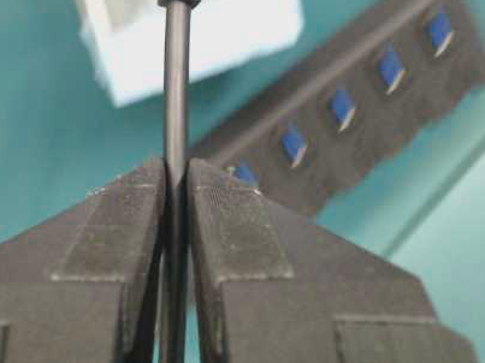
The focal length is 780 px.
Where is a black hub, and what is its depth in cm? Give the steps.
Position in the image: (362, 100)
Opposite edges: (310, 52), (391, 156)
Size in the image = sqrt((391 - 310)**2 + (156 - 52)**2) = 132 px
Actual size ~ 4.7 cm
Depth = focal length * actual size / size in the image = 780 * 4.7 / 132 = 27.8 cm
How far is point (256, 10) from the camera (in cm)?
22.7
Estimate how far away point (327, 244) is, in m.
0.10
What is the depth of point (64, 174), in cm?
26.4
